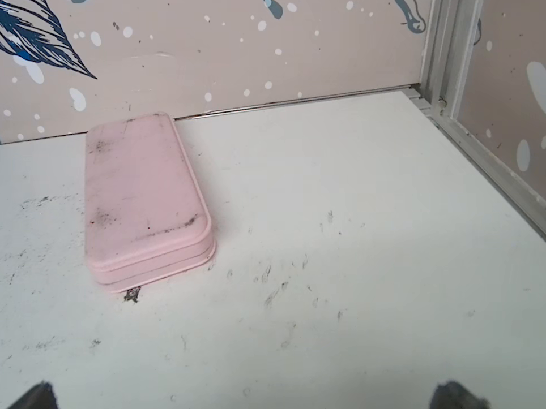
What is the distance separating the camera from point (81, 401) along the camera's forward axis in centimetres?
20.9

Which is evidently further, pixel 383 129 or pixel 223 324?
pixel 383 129

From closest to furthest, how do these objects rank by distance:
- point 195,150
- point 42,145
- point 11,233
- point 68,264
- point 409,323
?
point 409,323 < point 68,264 < point 11,233 < point 195,150 < point 42,145

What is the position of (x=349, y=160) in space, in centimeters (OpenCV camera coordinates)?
(7.0, -4.0, 36.4)

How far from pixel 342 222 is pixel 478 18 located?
295 millimetres

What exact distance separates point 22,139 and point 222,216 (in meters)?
0.34

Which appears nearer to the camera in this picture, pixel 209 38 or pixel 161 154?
pixel 161 154

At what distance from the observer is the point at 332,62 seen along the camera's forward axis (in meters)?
0.48

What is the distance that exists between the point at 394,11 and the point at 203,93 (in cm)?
24.9

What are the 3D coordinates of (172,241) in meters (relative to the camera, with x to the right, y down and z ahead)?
(-0.069, 0.023, 0.256)

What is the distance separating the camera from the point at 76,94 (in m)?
0.45

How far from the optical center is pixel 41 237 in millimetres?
307

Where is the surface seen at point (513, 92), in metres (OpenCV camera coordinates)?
(0.239, -0.106, 0.393)

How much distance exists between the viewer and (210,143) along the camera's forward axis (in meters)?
0.40

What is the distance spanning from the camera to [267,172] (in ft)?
1.16

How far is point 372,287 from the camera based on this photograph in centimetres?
25.7

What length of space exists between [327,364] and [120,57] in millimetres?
395

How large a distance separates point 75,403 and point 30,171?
0.861ft

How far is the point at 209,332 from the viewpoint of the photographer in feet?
0.78

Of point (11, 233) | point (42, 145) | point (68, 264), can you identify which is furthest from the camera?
point (42, 145)

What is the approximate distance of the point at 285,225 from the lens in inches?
11.94

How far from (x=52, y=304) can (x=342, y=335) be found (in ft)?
0.64

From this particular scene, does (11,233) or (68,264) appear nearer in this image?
(68,264)
